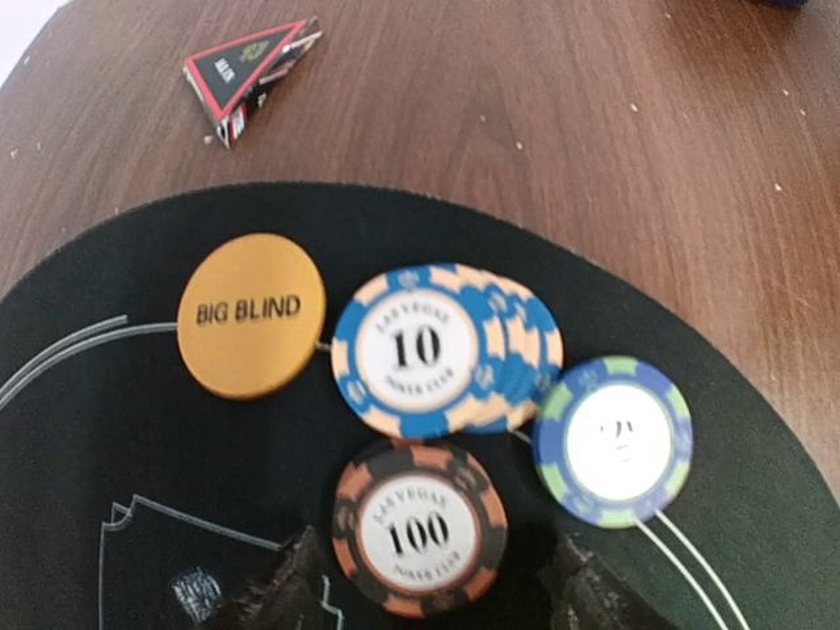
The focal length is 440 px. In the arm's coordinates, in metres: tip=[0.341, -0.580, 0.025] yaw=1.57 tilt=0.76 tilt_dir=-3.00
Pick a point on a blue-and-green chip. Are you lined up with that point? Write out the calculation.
Blue-and-green chip: at (613, 441)
Going straight down, the gripper lands at: (436, 556)
Error right in the image ≈ 0.041 m
Error up in the image ≈ 0.026 m
Image right, in the arm's axes = (cos(yaw), sin(yaw)) = (cos(1.57), sin(1.57)) = (0.001, 1.000)
Image up, in the arm's axes = (-sin(yaw), cos(yaw)) = (-1.000, 0.001)
Move = error right · image right + error up · image up = 0.041 · (0.001, 1.000) + 0.026 · (-1.000, 0.001) = (-0.026, 0.041) m
New position = tip + move = (0.341, -0.580) + (-0.026, 0.041) = (0.315, -0.539) m
Distance to move = √((-0.026)² + 0.041²) = 0.049 m
Lined up (within 0.02 m)? 0.049 ≥ 0.02, so no
